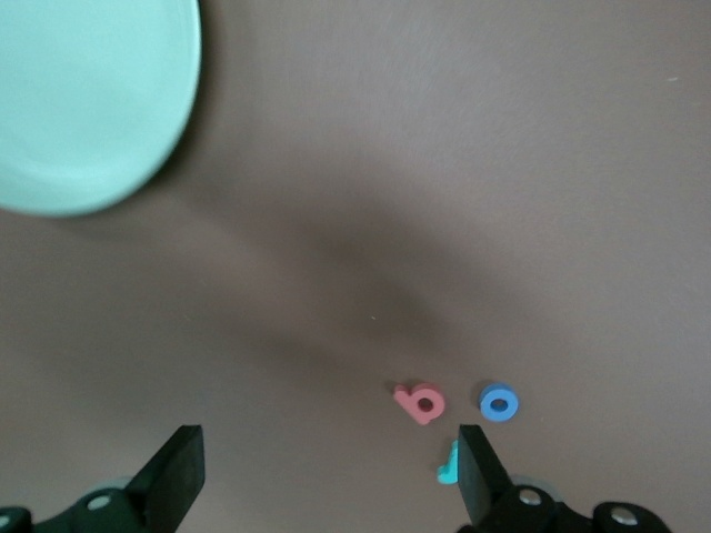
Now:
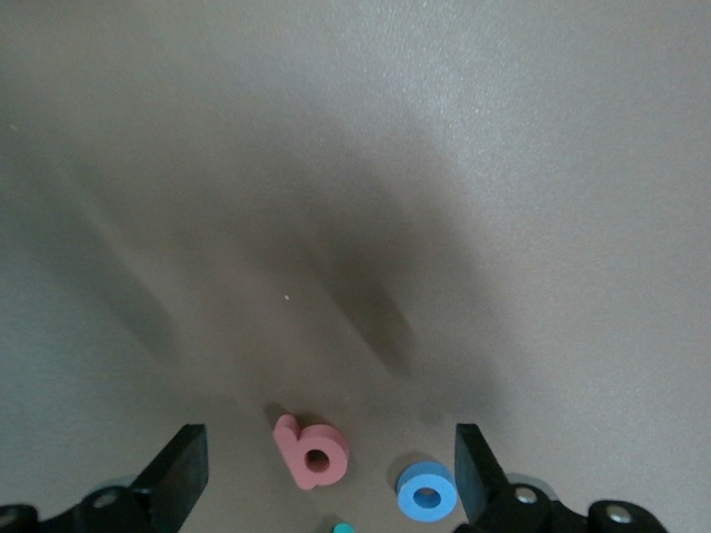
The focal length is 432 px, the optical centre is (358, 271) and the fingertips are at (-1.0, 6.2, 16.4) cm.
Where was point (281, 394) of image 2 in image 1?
[391, 373]
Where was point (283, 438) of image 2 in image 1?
[401, 397]
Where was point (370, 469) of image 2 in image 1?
[458, 399]
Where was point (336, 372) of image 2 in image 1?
[417, 350]
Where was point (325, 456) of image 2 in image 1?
[429, 400]
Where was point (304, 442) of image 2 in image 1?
[414, 396]
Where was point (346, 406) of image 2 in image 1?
[431, 368]
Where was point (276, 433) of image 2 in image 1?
[395, 396]
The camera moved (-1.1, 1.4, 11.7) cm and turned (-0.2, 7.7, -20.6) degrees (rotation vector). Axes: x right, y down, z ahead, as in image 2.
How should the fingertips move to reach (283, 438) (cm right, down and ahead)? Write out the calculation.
Same point in image 1: (401, 397)
Lens distortion: small
Corrected for the turn = (401, 397) rotated by (0.2, -7.7, 20.6) degrees = (297, 392)
Parallax in y = 392 - 438 = -46 px
Pixels from centre = 392 - 271 = 121 px
Depth = (focal length · move down - pixels from centre · move ahead) / parallax = (432 · 1.4 - 121 · 11.7) / (-46) = (604.8 - 1415.7) / (-46) = -810.9 / (-46) = 17.6 cm
Right of the camera = (x - centre x) · depth / focal length = (283 - 358) · 17.6 / 432 = -3.1 cm
Down from the camera = (y - centre y) · depth / focal length = (438 - 271) · 17.6 / 432 = 6.8 cm
Offset = (right, down, depth) - fingertips = (-3.1, 6.8, 17.6) - (-1.0, 6.2, 16.4) = (-2.1, 0.6, 1.2) cm
Between the fingers? maybe
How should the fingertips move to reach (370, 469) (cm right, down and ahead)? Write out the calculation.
Same point in image 1: (458, 399)
Lens distortion: small
Corrected for the turn = (458, 399) rotated by (0.2, -7.7, 20.6) degrees = (350, 412)
Parallax in y = 412 - 469 = -57 px
Pixels from centre = 412 - 271 = 141 px
Depth = (focal length · move down - pixels from centre · move ahead) / parallax = (432 · 1.4 - 141 · 11.7) / (-57) = (604.8 - 1649.7) / (-57) = -1044.9 / (-57) = 18.3 cm
Right of the camera = (x - centre x) · depth / focal length = (370 - 358) · 18.3 / 432 = 0.5 cm
Down from the camera = (y - centre y) · depth / focal length = (469 - 271) · 18.3 / 432 = 8.4 cm
Offset = (right, down, depth) - fingertips = (0.5, 8.4, 18.3) - (-1.0, 6.2, 16.4) = (1.5, 2.2, 1.9) cm
Between the fingers? no
